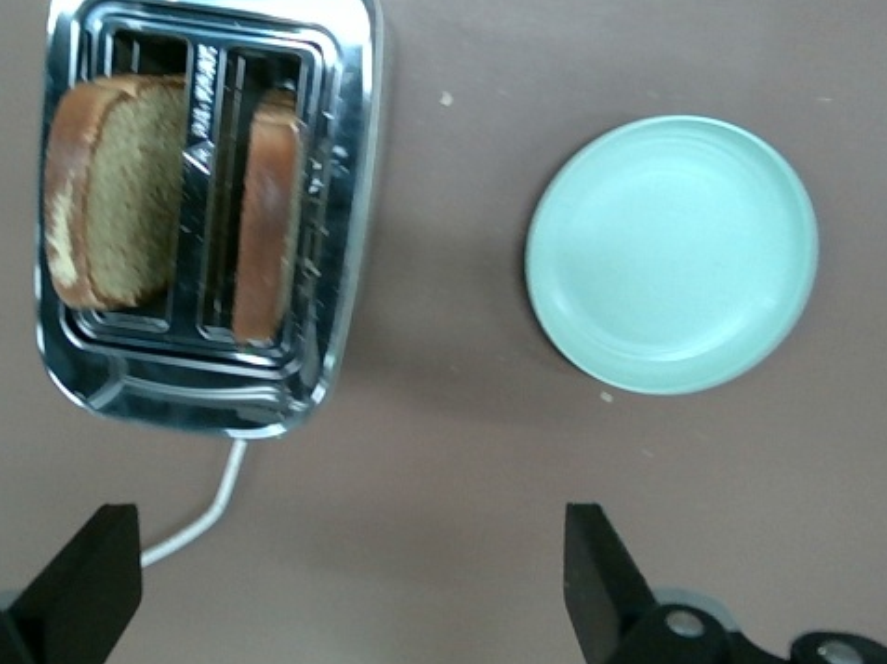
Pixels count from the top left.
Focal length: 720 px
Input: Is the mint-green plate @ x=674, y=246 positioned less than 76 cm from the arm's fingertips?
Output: yes
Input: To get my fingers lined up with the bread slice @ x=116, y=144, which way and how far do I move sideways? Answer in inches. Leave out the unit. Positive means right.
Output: -4.4
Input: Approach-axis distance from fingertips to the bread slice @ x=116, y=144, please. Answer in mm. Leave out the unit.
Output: 149
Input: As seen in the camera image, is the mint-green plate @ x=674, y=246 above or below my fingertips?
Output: above
